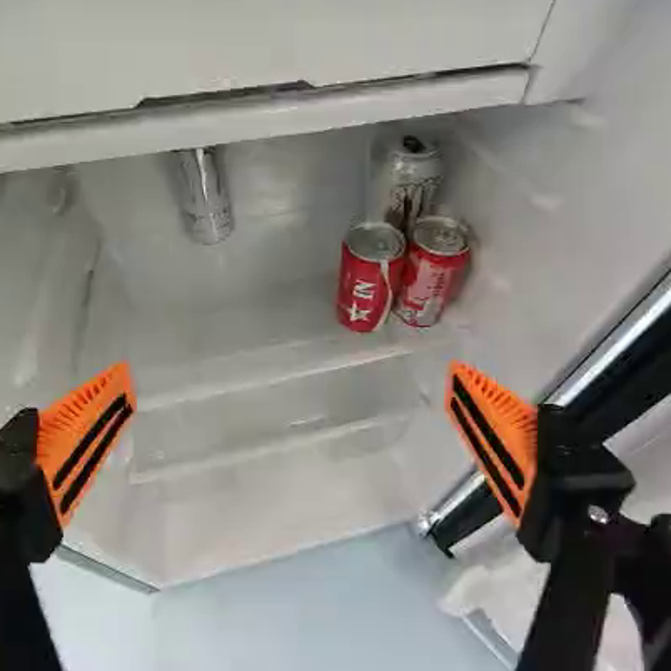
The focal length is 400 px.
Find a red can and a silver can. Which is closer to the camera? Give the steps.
Red can: pixel (373, 249), depth ~ 34.5 cm
Silver can: pixel (206, 207), depth ~ 46.1 cm
Comparison: 34.5 < 46.1
Closer: red can
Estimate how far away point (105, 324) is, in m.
0.479
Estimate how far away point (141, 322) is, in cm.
59.2
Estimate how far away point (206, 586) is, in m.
0.582
